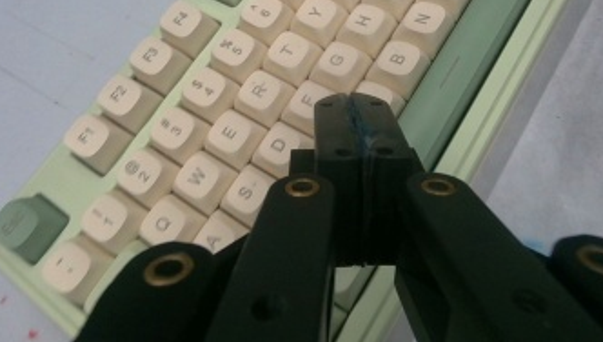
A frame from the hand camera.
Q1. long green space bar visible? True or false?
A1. True.

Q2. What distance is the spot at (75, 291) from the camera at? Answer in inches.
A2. About 5.3 in.

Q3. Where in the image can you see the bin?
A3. This photo doesn't show any bin.

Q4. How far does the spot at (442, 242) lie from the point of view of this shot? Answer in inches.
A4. About 2.4 in.

